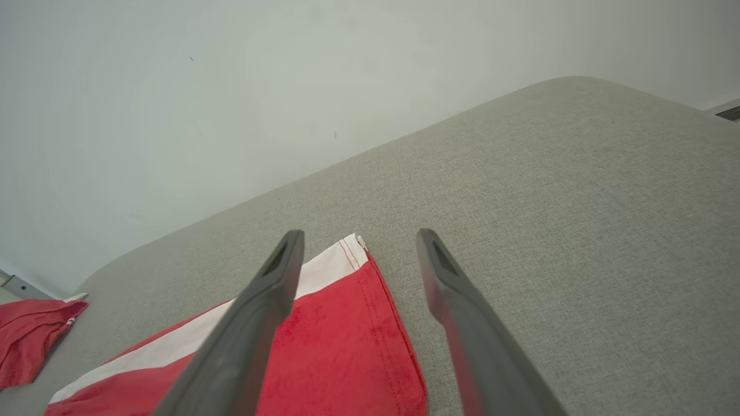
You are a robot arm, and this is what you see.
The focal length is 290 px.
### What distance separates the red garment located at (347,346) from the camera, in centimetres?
Its depth is about 20.3 cm.

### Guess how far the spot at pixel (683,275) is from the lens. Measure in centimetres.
Its depth is about 16.7 cm.

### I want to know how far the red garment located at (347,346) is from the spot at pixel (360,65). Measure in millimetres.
493 mm

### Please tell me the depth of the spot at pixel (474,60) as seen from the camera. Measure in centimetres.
53.4 cm or so.

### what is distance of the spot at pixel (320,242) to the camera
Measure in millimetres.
Looks like 306 mm.

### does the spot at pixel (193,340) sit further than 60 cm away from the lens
Nope.

